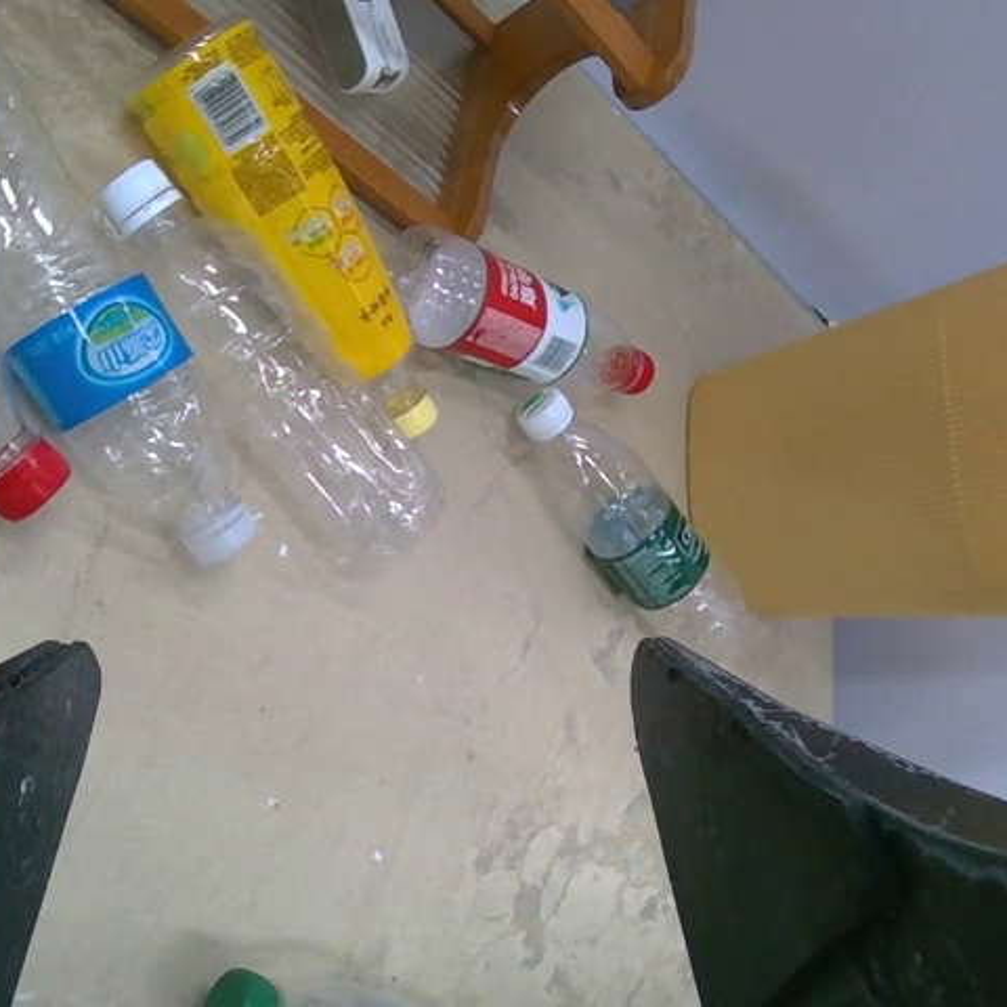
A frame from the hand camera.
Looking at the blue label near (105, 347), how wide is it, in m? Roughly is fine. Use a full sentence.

The width across the blue label near (105, 347) works out to 0.04 m.

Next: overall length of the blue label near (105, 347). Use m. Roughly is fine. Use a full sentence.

The physical length of the blue label near (105, 347) comes to roughly 0.06 m.

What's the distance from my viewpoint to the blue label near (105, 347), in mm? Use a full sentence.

The blue label near (105, 347) has a depth from the camera of 344 mm.

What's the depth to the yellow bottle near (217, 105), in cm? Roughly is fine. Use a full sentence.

In camera coordinates, the yellow bottle near (217, 105) has a depth of 39 cm.

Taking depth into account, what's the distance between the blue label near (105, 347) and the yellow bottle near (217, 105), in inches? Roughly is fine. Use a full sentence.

A straight line from the blue label near (105, 347) to the yellow bottle near (217, 105) would be 5 in long.

